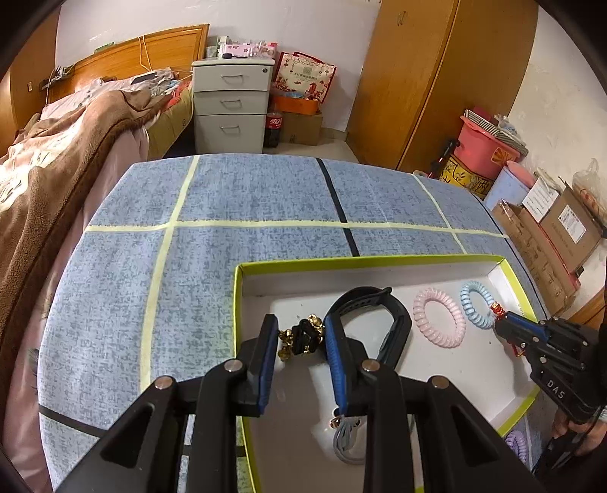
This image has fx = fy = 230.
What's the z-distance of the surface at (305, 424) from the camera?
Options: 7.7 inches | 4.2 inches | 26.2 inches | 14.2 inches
4.2 inches
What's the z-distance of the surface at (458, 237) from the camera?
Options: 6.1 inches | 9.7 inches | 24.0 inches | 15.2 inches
9.7 inches
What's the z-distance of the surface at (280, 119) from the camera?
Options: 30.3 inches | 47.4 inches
47.4 inches
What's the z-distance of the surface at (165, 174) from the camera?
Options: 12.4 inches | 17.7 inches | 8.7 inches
8.7 inches
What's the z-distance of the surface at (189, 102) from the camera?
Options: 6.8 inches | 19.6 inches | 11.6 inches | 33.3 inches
33.3 inches
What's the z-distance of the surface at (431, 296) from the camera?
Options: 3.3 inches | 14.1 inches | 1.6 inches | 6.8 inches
6.8 inches
